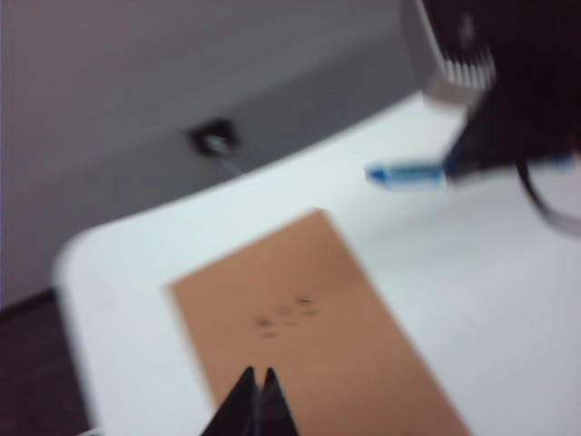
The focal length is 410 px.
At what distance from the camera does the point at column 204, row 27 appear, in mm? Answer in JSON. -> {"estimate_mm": 666}
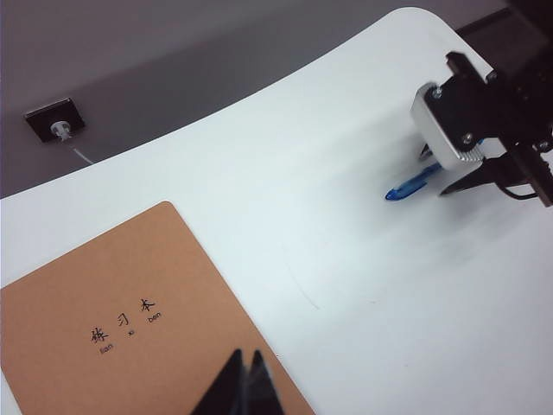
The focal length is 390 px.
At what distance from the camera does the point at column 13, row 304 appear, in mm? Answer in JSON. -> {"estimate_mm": 330}
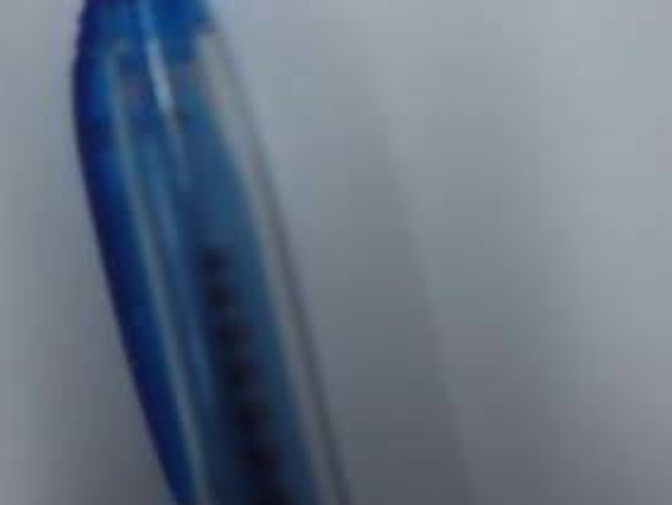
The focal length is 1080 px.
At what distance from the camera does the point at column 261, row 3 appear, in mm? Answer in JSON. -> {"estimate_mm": 111}
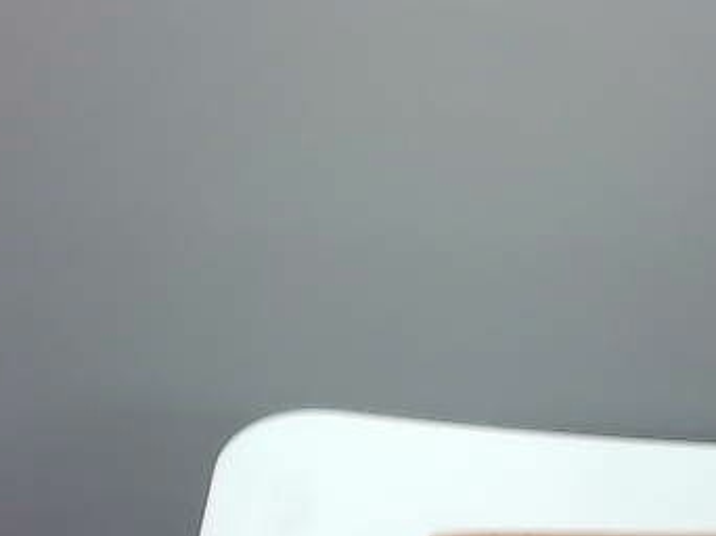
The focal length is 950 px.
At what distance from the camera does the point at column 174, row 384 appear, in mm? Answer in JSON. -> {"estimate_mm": 900}
